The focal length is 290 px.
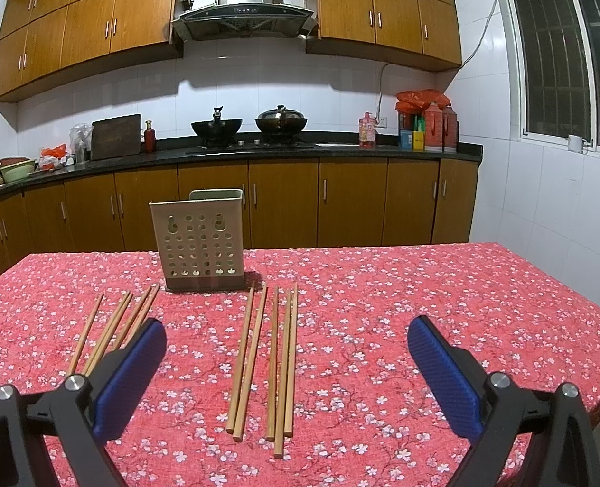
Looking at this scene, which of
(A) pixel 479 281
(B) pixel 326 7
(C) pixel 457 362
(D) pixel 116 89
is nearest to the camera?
(C) pixel 457 362

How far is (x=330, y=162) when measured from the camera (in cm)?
154.4

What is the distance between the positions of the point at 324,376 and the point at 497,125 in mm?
1962

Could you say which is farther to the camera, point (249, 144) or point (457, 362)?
point (249, 144)

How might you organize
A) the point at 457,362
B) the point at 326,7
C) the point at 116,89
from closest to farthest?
the point at 457,362
the point at 326,7
the point at 116,89

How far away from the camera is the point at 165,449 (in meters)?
0.179

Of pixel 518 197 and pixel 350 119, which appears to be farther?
pixel 350 119

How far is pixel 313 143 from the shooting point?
192.8cm

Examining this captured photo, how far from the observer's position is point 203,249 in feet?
1.329

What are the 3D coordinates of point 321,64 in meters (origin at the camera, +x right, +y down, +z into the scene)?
(0.166, -1.304, 1.842)

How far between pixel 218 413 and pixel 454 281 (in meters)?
0.435

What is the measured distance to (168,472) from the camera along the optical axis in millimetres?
158

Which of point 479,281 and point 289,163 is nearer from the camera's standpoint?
point 479,281

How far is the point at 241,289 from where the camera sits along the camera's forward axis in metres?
0.438

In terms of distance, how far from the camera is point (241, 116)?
1.878m

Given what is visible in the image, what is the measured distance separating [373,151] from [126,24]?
5.710 feet

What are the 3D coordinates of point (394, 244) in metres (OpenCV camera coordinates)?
(0.607, 0.007, 1.805)

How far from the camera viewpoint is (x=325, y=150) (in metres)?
1.524

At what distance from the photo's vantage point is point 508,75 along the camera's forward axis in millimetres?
1244

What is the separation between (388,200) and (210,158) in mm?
1040

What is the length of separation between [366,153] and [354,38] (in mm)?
785

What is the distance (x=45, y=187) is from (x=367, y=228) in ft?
6.633

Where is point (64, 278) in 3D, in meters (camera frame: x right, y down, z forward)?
(-0.450, 0.070, 0.422)
